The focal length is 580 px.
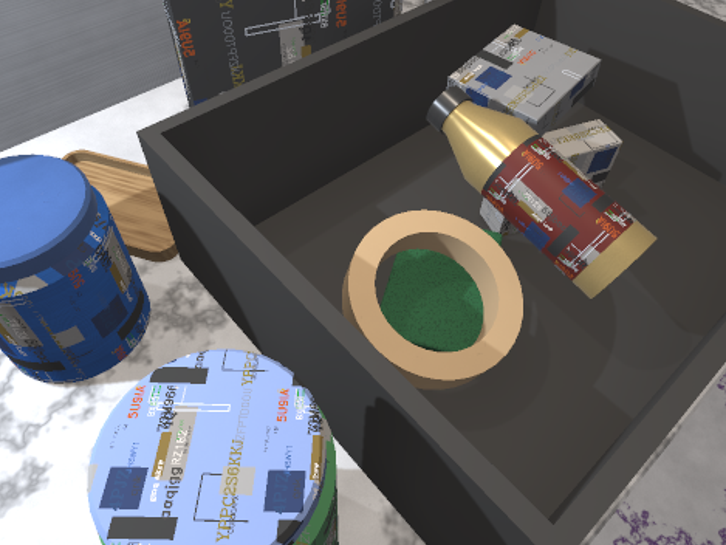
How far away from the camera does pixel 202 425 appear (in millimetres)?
206

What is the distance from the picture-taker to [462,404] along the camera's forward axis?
1.190ft

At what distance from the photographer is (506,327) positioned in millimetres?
340

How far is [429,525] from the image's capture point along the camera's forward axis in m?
0.294

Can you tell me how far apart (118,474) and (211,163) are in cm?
22.7

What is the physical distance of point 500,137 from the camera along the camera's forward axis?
343 mm

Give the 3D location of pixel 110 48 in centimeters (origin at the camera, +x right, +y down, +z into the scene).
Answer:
(-34.1, -30.3, 77.3)

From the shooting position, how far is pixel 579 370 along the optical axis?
379 millimetres

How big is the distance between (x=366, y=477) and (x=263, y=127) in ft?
0.756

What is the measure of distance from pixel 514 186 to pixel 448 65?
0.194 meters

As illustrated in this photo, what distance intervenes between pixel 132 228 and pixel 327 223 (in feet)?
0.487

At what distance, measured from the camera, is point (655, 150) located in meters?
0.513

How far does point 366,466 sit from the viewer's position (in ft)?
1.079

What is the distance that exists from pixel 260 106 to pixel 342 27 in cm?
11.2

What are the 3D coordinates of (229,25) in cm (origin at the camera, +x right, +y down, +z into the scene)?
(-9.3, -17.2, 39.7)

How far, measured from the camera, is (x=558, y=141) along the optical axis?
40.7cm

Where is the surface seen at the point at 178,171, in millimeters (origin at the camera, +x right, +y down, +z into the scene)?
(-100, -56, 314)
